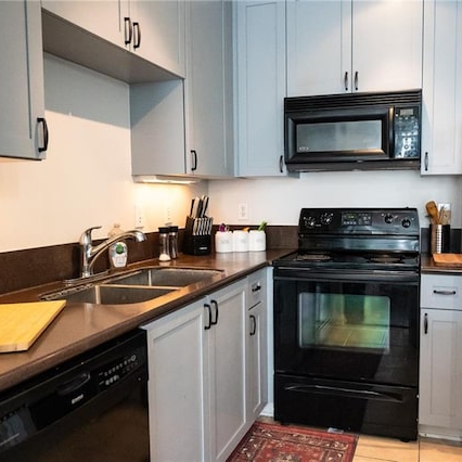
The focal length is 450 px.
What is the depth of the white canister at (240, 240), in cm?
279.9
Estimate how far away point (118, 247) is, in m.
2.12
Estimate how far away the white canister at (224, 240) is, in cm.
275.6
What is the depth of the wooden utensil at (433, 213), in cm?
263.9
